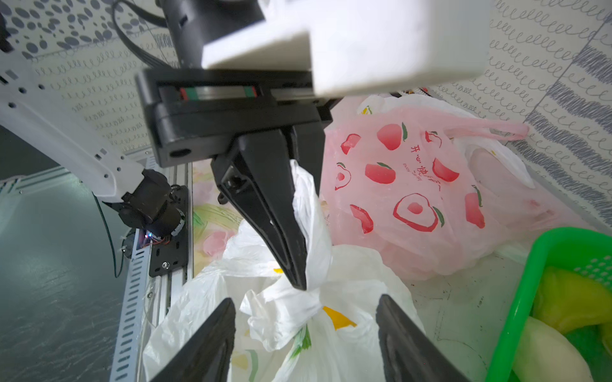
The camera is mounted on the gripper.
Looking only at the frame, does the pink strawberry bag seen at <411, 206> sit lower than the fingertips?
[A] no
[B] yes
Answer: [A] no
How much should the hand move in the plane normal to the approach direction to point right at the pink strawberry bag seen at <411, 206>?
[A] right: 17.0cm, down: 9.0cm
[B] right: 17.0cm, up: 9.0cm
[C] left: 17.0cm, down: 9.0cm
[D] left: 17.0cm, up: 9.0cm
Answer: [A] right: 17.0cm, down: 9.0cm
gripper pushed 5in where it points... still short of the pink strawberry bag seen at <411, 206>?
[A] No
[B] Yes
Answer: [B] Yes
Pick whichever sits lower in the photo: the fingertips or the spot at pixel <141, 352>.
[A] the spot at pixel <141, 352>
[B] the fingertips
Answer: [A] the spot at pixel <141, 352>
